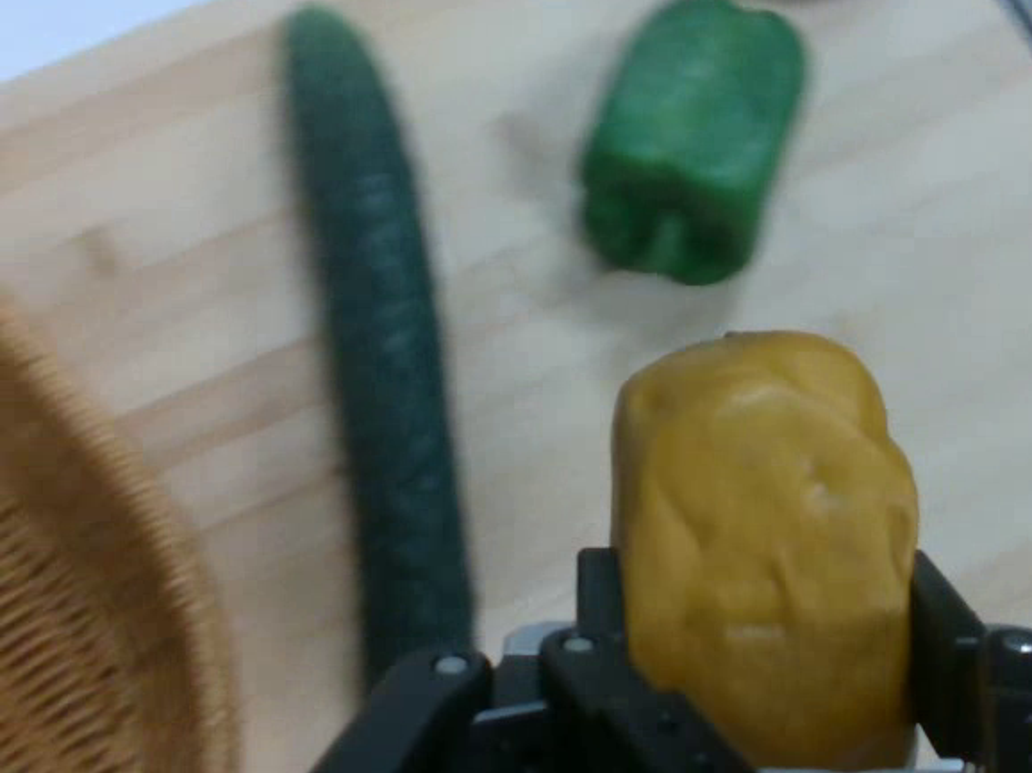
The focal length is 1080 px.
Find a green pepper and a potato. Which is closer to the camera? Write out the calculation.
Green pepper: pixel (693, 131), depth ≈ 33.5 cm
Potato: pixel (765, 540), depth ≈ 15.0 cm
Comparison: 15.0 < 33.5
Answer: potato
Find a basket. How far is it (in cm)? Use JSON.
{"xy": [79, 659], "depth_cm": 33.4}
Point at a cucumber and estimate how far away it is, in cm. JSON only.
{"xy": [379, 390], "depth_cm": 34.1}
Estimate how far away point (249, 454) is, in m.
0.36
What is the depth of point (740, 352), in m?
0.17
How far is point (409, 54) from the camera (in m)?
0.40
